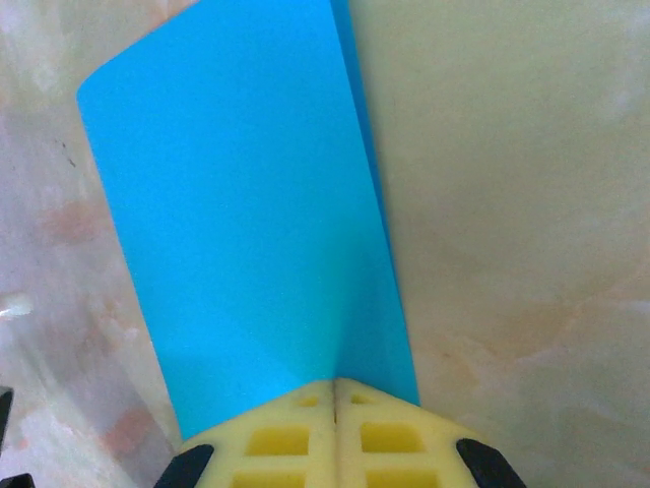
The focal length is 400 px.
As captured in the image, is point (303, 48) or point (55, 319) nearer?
point (303, 48)

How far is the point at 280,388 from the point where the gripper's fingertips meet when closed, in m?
0.02

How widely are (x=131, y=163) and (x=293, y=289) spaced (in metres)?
0.07

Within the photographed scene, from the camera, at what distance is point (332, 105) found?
0.08 m

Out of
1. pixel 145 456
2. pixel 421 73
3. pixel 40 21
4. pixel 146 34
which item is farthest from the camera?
pixel 145 456

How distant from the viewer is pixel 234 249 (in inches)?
4.06

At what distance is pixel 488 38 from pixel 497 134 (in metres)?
0.01

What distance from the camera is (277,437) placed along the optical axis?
0.238ft

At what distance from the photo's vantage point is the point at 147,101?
110 mm

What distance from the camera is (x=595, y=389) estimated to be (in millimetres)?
62

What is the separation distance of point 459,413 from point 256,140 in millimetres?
72

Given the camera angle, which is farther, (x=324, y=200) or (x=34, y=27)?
(x=34, y=27)

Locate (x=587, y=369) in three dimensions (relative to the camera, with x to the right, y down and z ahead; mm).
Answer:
(41, 20, 62)

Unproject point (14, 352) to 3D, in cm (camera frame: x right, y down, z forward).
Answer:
(-21.6, 7.4, 27.0)

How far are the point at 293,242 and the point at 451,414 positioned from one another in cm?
4.9

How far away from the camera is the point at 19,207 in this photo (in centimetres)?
20.1

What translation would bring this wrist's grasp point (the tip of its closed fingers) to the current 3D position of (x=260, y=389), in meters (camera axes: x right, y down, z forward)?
(-0.020, 0.004, 0.017)

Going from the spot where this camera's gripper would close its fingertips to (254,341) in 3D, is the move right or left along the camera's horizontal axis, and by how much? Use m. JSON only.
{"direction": "left", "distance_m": 0.022}

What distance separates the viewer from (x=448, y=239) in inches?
2.80

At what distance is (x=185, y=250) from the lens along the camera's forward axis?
116 millimetres

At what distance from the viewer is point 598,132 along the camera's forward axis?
0.06m

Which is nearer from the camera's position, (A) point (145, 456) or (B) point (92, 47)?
(B) point (92, 47)

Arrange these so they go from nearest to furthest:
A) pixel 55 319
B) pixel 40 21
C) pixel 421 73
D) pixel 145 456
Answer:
pixel 421 73 < pixel 40 21 < pixel 145 456 < pixel 55 319

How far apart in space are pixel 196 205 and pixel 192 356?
0.05m

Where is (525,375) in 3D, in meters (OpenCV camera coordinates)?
(0.034, 0.023, 0.068)

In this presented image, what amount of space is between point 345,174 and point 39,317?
0.23 meters

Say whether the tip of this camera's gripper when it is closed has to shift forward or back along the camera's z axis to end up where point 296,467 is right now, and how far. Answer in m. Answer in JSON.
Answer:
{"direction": "back", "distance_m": 0.034}
